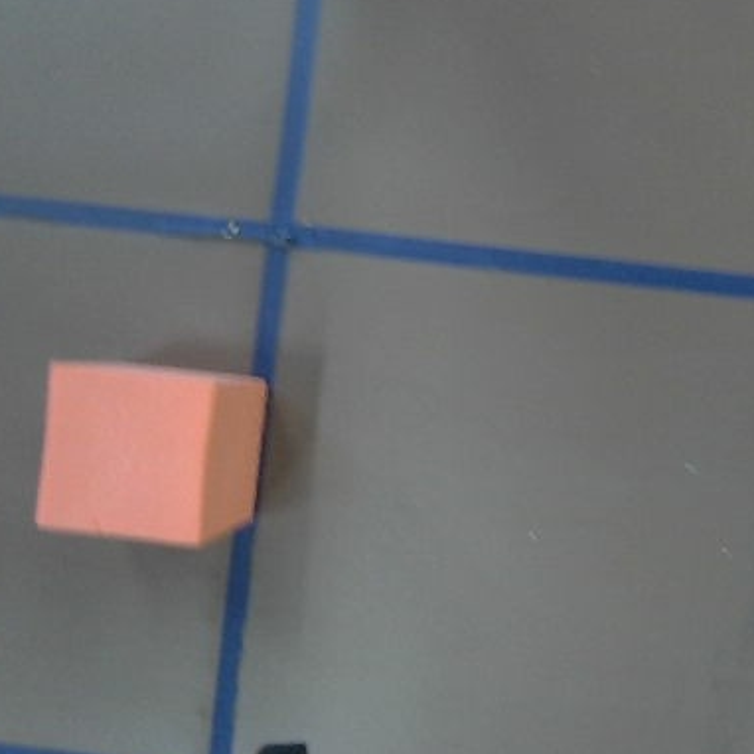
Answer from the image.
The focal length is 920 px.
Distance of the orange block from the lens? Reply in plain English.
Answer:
Its depth is about 328mm.
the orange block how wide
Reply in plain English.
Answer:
Roughly 79mm.
